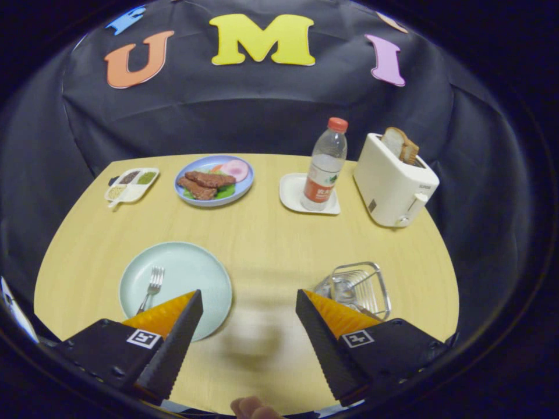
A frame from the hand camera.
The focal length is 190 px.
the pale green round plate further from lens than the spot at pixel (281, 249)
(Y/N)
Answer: N
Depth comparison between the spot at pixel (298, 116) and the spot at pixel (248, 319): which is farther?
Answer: The spot at pixel (298, 116)
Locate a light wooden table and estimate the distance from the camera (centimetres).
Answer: (258, 233), 37 centimetres
